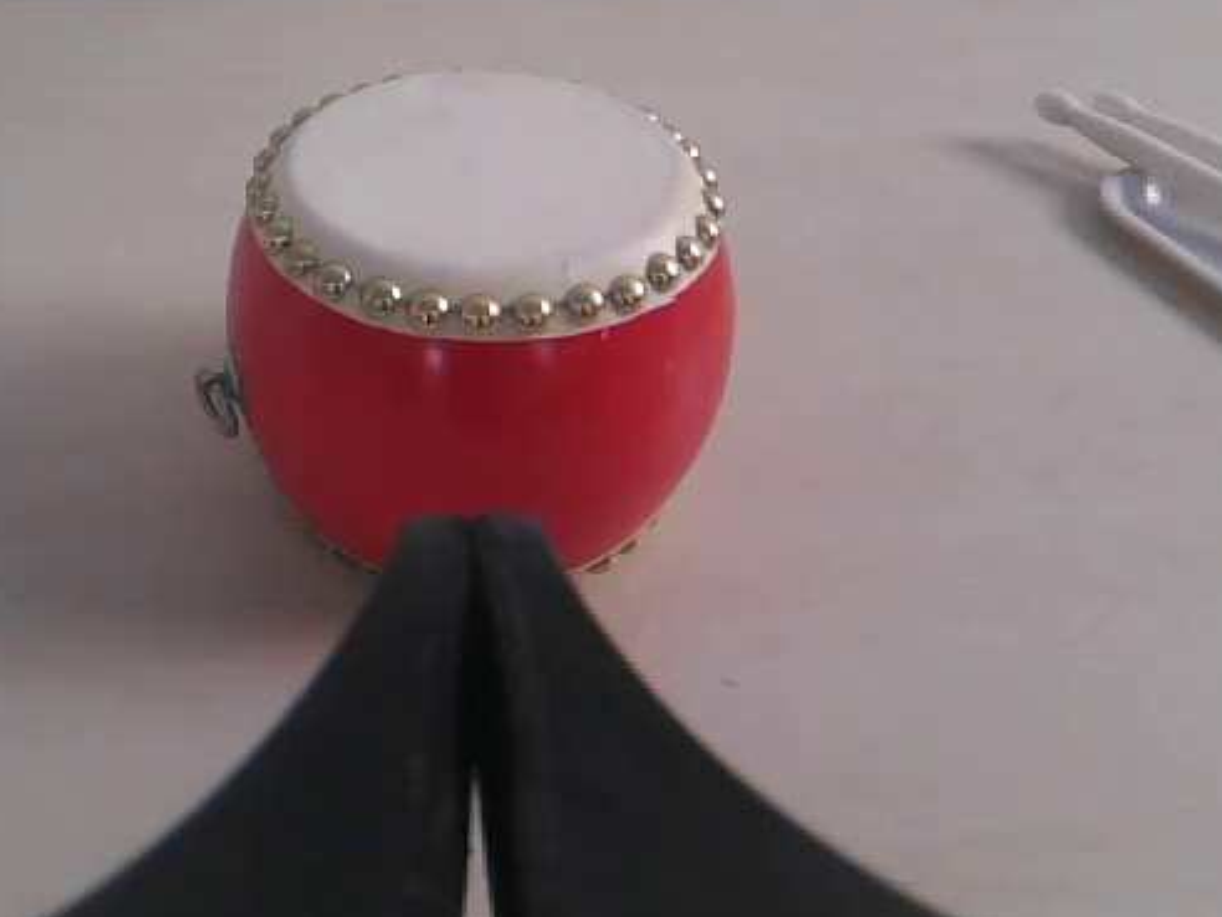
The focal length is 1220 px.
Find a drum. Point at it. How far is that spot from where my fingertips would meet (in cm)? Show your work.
Where the fingertips would meet: at (475, 606), depth: about 12.0 cm
Drum: at (480, 304), depth: about 27.4 cm
Ahead = object depth - fingertip depth = 27.4 - 12.0 = 15.4 cm
Right of the fingertips: about 0.3 cm
Down from the fingertips: about -2.6 cm
Total distance = sqrt(ahead^2 + right^2 + down^2) = sqrt(15.4^2 + 0.3^2 + (-2.6)^2) = 15.6 cm
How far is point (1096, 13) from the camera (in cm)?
66.8
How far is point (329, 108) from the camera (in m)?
0.335
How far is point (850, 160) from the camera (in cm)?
53.5
